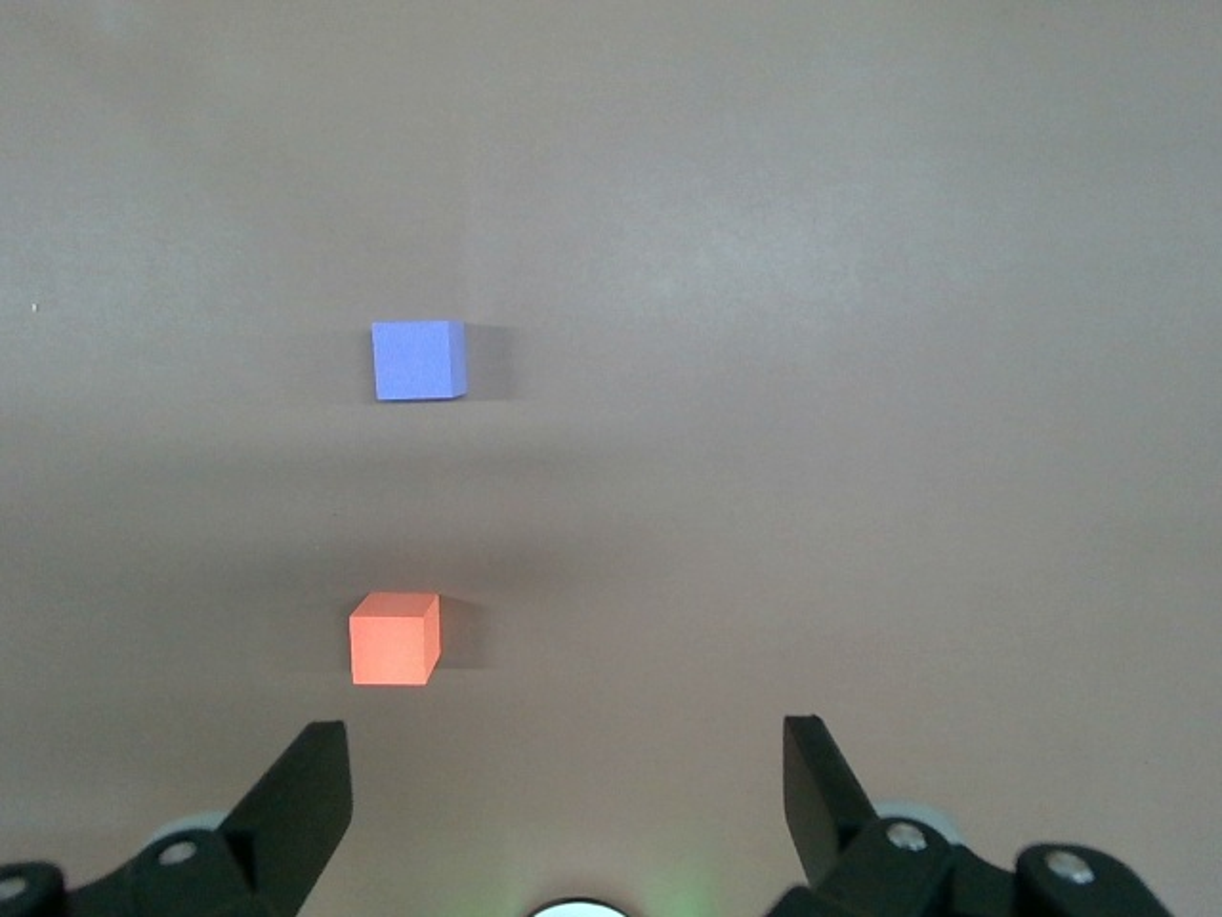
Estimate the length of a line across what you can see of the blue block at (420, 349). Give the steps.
Actual span: about 5.9 cm
Edges: (420, 321), (420, 398)
Span in the image = 398 - 321 = 77 px
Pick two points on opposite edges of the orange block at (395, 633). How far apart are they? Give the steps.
Actual span: about 8.0 cm
Edges: (395, 593), (395, 684)
Span in the image = 684 - 593 = 91 px
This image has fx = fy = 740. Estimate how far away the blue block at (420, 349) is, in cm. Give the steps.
Distance from the camera = focal length * actual span / span in the image = 740 * 5.9 / 77 = 56.7 cm
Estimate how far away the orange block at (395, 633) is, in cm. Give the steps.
Distance from the camera = focal length * actual span / span in the image = 740 * 8.0 / 91 = 65.1 cm
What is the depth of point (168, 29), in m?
0.587
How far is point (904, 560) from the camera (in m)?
0.662
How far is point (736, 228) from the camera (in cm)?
61.3
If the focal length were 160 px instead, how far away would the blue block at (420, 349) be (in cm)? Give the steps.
Distance from the camera = focal length * actual span / span in the image = 160 * 5.9 / 77 = 12.3 cm
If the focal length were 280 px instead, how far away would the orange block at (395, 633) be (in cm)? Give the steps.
Distance from the camera = focal length * actual span / span in the image = 280 * 8.0 / 91 = 24.6 cm
